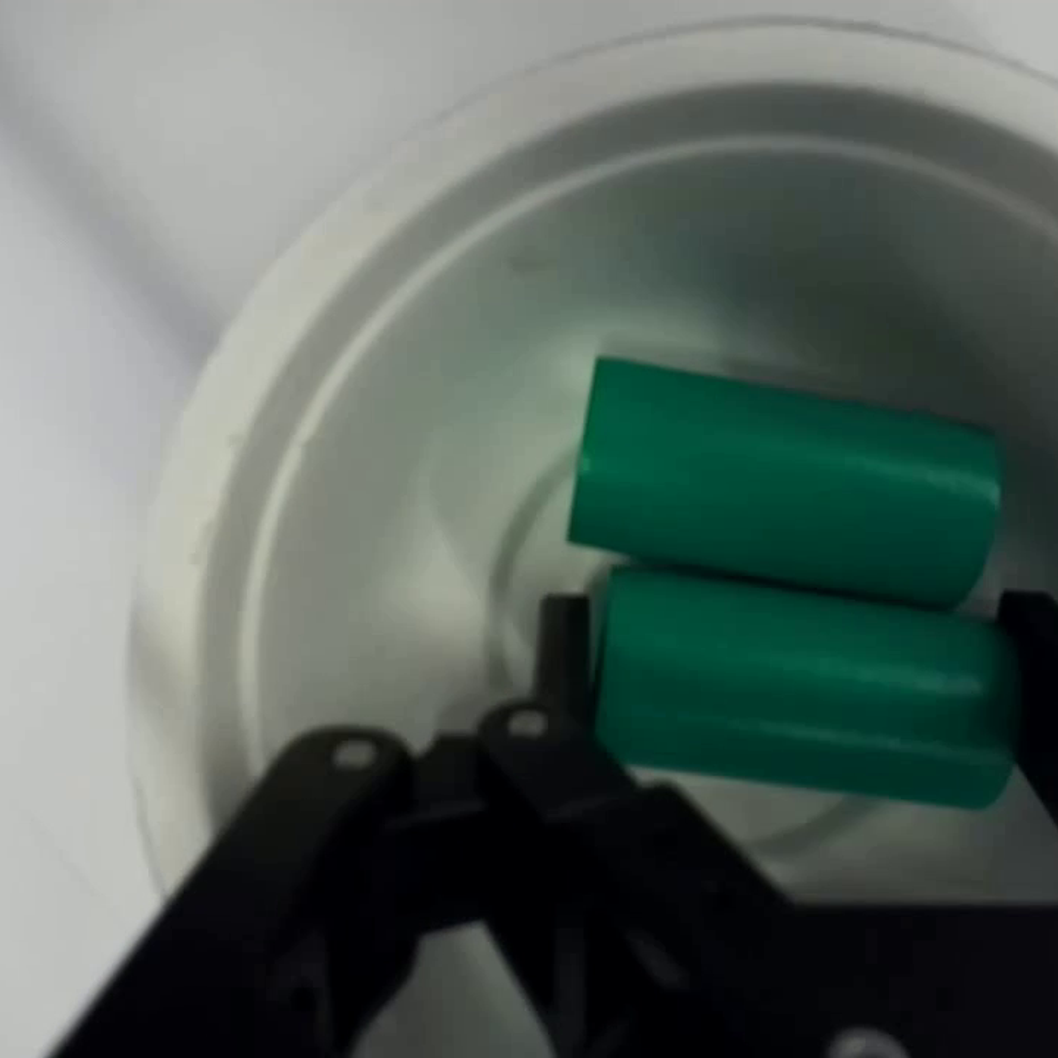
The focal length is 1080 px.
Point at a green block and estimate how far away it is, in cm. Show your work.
Position in the image: (820, 704)
Edge pixels: (789, 785), (815, 594)
Size in pixels = sqrt((815 - 789)^2 + (785 - 594)^2) = 193 px
Physical size: about 2.8 cm
Distance from the camera = focal length * physical size / size in pixels = 1080 * 2.8 / 193 = 15.7 cm
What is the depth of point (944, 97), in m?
0.128
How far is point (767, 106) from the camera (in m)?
0.129
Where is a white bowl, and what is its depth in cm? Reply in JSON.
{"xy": [348, 353], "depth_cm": 13.4}
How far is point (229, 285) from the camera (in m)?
0.182
